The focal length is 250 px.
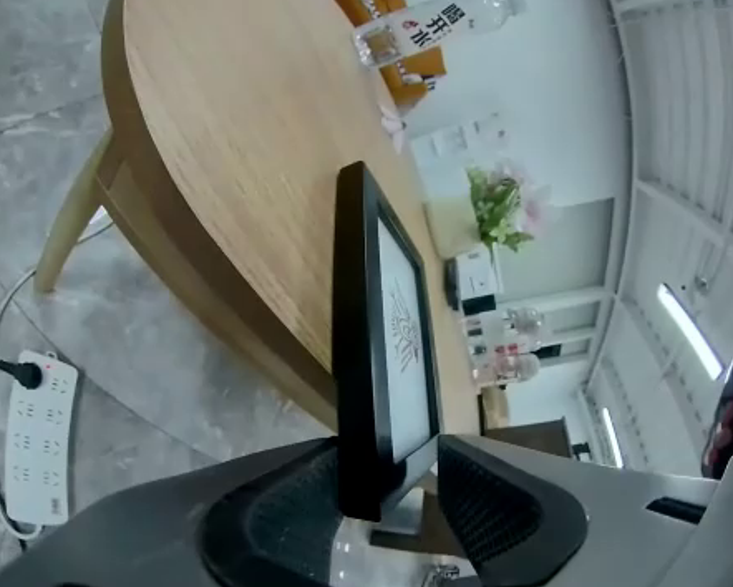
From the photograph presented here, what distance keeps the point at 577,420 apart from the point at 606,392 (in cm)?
119.0

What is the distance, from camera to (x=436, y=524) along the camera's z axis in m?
0.69

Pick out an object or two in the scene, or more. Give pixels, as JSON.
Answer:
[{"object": "water bottle", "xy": [433, 24]}, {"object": "round wooden table", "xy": [218, 110]}]

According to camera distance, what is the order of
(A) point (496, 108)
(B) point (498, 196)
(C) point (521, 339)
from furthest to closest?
1. (A) point (496, 108)
2. (C) point (521, 339)
3. (B) point (498, 196)

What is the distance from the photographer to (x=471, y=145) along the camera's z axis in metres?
2.14

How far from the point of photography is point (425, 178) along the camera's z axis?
2.71 m

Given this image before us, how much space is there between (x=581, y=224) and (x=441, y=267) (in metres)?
3.60

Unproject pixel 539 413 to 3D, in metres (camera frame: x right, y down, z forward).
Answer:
(3.911, 2.700, 4.527)

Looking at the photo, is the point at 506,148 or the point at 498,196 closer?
the point at 498,196

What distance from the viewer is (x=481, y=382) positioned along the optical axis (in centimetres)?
64.9

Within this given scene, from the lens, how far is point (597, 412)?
361.4 cm

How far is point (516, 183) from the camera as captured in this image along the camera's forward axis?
30.4 centimetres

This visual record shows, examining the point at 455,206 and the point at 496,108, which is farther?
the point at 496,108

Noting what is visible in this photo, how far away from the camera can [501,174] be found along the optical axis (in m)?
0.32

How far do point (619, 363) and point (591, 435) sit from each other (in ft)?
5.43

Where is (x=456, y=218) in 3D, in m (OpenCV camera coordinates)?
(0.137, -0.118, 0.365)

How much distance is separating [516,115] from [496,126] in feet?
0.82

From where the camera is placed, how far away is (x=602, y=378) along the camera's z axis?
3.43 metres
